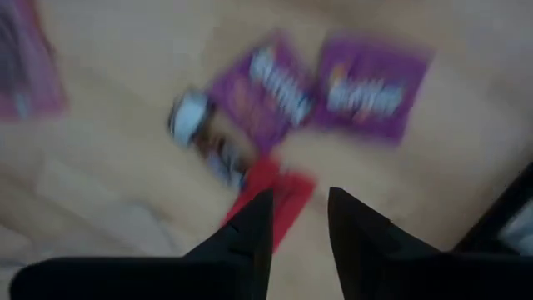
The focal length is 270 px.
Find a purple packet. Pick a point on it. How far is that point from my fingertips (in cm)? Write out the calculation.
Where the fingertips would meet: pixel (295, 197), depth ≈ 10.9 cm
Purple packet: pixel (260, 92), depth ≈ 20.7 cm
Ahead = object depth − fingertip depth = 20.7 − 10.9 = 9.8 cm
Right of the fingertips ≈ -1.7 cm
Down from the fingertips ≈ -6.4 cm
Total distance = √(ahead² + right² + down²) = √(9.8² + (-1.7)² + (-6.4)²) = 11.8 cm
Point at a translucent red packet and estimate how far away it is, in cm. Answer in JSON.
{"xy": [291, 184], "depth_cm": 22.8}
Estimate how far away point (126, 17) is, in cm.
20.9
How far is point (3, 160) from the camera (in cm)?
24.8
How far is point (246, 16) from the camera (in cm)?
20.2
